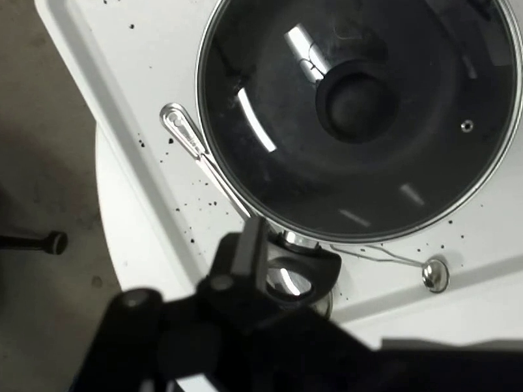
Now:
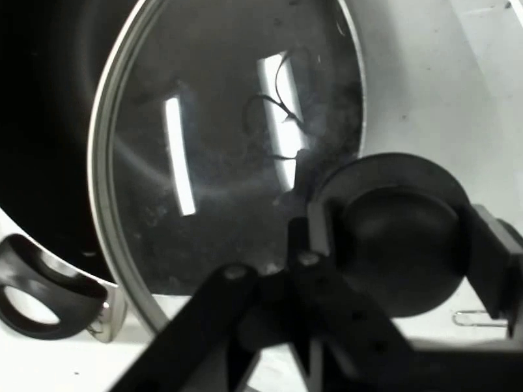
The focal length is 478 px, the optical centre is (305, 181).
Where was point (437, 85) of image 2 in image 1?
out of view
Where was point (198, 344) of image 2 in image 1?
on the gripper
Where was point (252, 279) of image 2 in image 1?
on the gripper
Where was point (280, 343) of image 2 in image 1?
on the gripper
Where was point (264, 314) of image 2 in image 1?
on the gripper
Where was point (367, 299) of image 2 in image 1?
on the gripper
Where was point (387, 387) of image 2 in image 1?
on the gripper
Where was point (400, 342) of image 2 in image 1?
on the gripper
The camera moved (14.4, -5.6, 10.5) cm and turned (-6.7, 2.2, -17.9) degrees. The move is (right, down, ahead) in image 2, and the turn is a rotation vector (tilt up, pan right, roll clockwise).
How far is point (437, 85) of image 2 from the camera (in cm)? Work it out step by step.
Same point in image 1: out of view, so can't triangulate
Depth ≈ 33.8 cm
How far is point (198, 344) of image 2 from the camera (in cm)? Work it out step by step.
Same point in image 1: it moves with the camera, so can't triangulate
Depth ≈ 9.3 cm
